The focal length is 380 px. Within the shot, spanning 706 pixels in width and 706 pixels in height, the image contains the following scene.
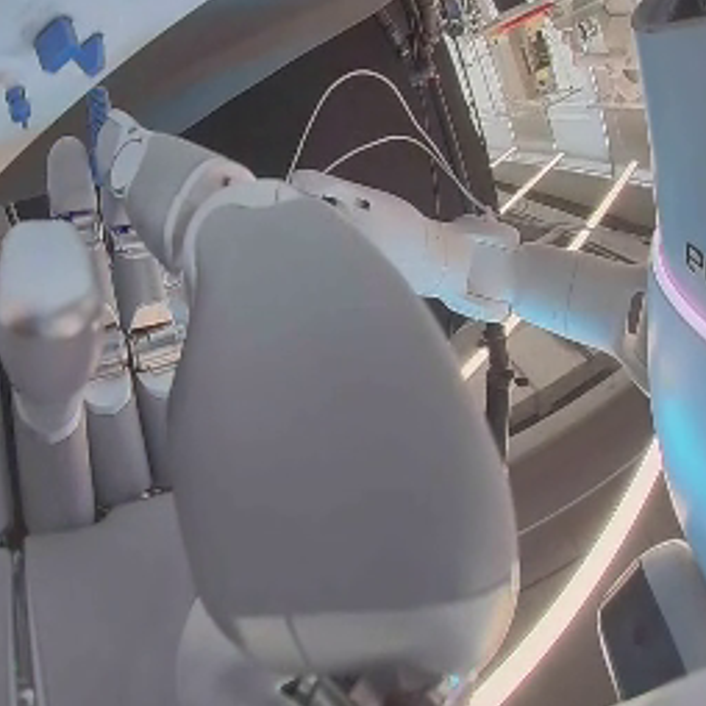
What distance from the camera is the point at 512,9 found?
2446 millimetres

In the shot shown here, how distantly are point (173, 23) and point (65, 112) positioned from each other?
120 millimetres

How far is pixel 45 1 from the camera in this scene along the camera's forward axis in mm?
99

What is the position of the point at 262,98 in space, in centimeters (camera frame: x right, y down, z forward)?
(-14.9, -37.4, 60.7)

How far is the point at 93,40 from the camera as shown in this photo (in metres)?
0.149

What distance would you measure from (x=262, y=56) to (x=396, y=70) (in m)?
0.299

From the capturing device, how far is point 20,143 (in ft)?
0.684

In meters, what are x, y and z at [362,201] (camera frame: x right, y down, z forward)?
(0.014, -0.123, 0.379)

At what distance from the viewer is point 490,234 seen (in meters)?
0.504

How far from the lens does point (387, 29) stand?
0.631 metres

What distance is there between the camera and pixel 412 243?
421mm

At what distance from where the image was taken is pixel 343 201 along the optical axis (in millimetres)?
369

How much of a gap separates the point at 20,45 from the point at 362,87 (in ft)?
2.059

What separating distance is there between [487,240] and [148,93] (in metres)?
0.455

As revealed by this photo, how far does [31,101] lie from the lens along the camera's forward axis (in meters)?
0.167

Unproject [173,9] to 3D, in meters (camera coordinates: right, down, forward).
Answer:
(-0.116, -0.198, 0.197)
